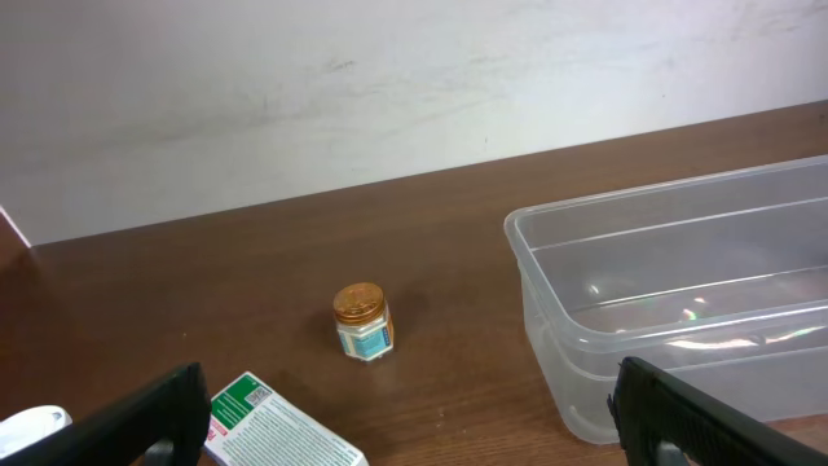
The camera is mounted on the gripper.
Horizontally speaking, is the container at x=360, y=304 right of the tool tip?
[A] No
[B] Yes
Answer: A
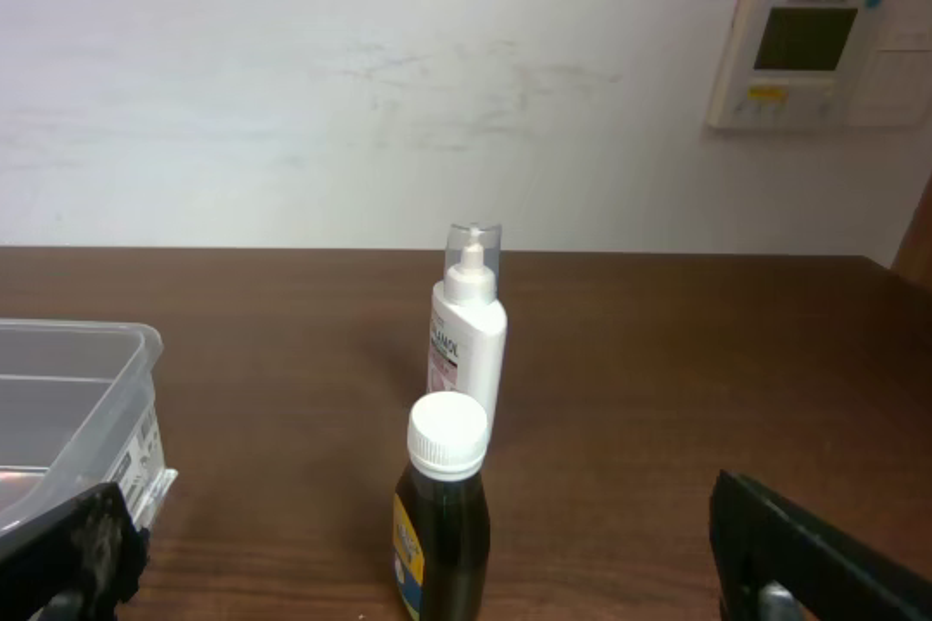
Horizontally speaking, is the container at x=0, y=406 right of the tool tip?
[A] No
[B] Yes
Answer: A
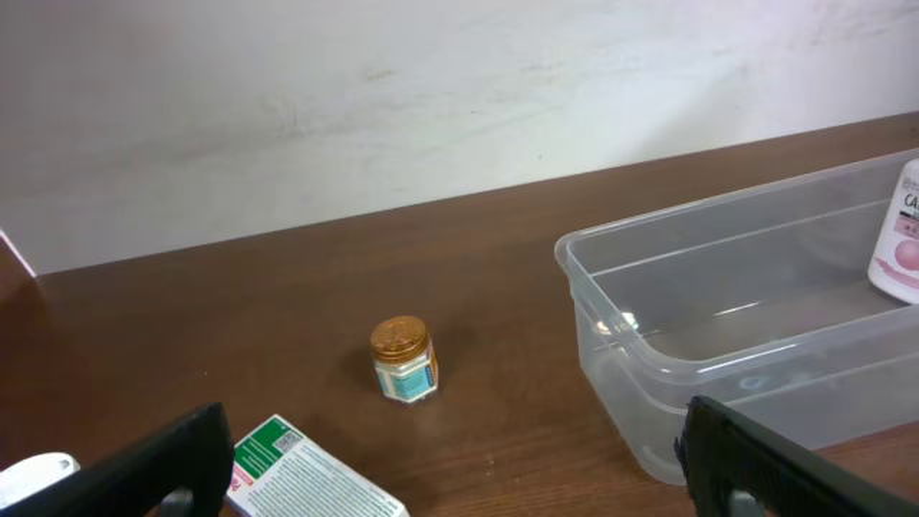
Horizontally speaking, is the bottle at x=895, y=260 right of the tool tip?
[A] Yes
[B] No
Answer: A
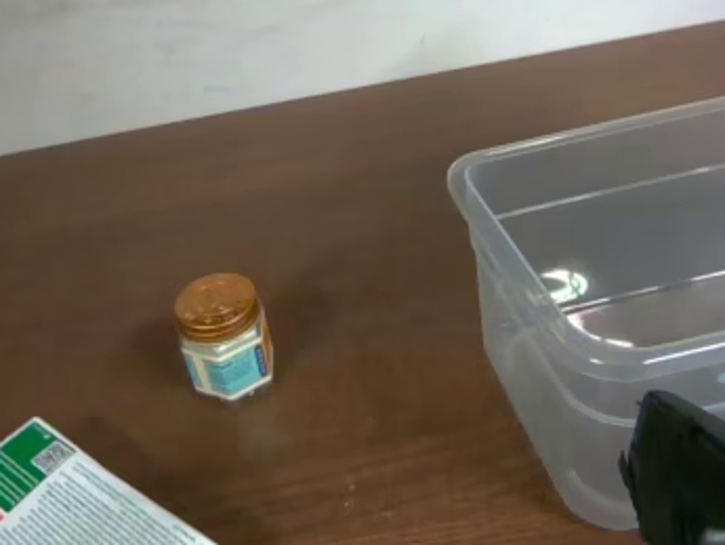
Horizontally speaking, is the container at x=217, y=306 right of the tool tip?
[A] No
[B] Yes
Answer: A
